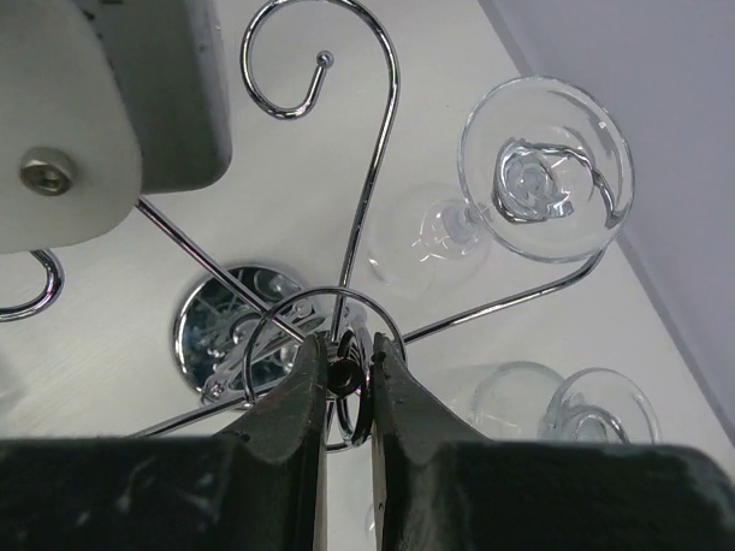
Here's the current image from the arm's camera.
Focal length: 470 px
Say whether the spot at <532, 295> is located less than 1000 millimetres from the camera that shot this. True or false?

True.

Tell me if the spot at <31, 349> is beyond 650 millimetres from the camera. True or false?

False.

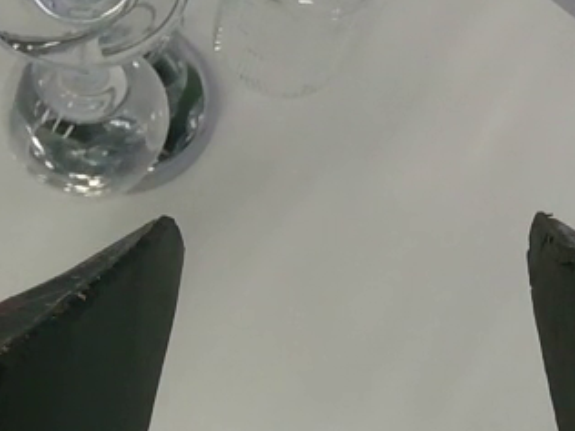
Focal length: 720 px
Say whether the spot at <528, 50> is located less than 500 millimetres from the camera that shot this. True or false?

False.

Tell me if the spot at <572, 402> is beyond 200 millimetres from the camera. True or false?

False.

